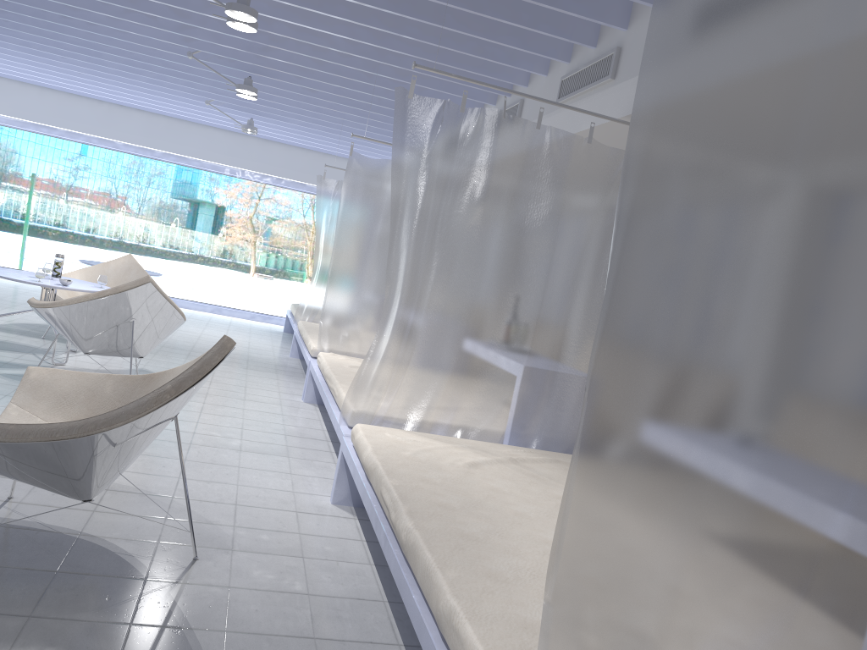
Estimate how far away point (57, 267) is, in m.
5.251
